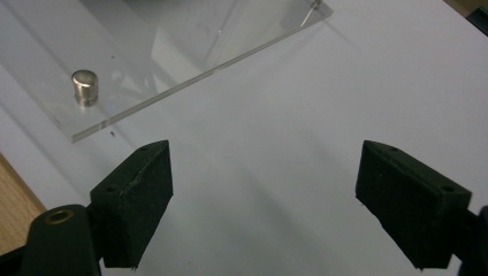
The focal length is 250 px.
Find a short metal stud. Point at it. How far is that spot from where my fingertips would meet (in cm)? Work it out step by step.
Where the fingertips would meet: pixel (263, 152), depth: about 11.2 cm
Short metal stud: pixel (84, 86), depth: about 12.7 cm
Ahead = object depth - fingertip depth = 12.7 - 11.2 = 1.5 cm
Right of the fingertips: about -9.0 cm
Down from the fingertips: about -3.3 cm
Distance = sqrt(ahead^2 + right^2 + down^2) = sqrt(1.5^2 + (-9.0)^2 + (-3.3)^2) = 9.7 cm
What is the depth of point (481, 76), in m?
0.284
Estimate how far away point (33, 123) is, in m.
0.120
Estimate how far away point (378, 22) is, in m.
0.264
